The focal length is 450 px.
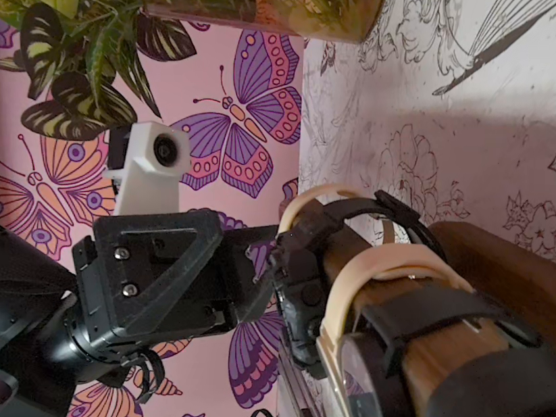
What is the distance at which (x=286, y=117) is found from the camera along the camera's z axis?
746mm

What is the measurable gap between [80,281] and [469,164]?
9.25 inches

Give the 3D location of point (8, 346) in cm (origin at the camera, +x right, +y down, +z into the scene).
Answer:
(-17.4, 9.1, 36.6)

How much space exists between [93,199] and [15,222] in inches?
3.66

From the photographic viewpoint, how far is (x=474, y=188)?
225mm

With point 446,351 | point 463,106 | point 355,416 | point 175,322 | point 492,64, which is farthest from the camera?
point 175,322

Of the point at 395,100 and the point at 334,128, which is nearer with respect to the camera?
the point at 395,100

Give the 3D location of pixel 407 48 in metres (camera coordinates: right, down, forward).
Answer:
(0.090, -0.103, 0.315)

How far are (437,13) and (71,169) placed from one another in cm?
57.3

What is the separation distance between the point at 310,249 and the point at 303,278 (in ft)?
0.038

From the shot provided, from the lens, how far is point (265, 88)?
0.736 meters

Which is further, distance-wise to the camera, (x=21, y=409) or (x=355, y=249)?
(x=21, y=409)

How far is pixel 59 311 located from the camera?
0.363 meters

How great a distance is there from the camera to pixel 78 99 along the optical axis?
1.266 ft

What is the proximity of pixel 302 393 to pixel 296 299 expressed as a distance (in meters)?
0.487

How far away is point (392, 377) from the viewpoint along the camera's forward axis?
105 mm

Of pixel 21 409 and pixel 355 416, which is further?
pixel 21 409

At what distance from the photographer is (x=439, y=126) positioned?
0.266 meters

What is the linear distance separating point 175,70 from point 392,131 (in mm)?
451

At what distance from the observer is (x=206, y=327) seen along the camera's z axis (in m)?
0.329

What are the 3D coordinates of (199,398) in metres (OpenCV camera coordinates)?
(-0.121, 0.294, 0.792)

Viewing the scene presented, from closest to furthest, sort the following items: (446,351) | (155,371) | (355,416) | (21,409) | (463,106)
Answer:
(446,351)
(355,416)
(463,106)
(21,409)
(155,371)

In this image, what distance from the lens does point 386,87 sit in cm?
35.2
